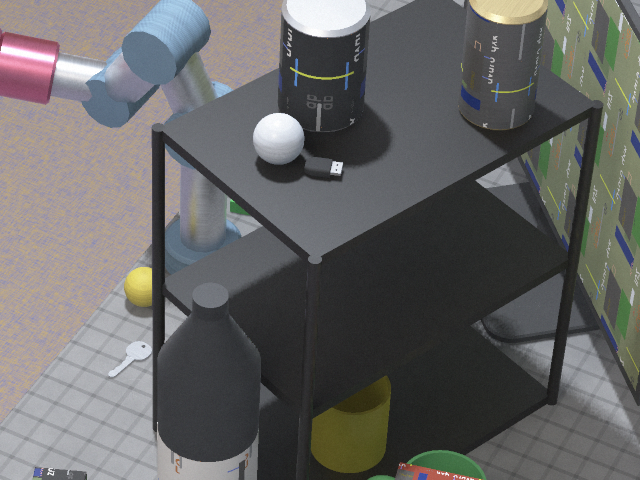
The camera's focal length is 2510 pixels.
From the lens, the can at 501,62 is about 2.09 m away.
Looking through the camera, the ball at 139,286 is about 2.47 m away.
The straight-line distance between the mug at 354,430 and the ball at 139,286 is 0.30 m.
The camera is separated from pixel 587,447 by 2.38 m.
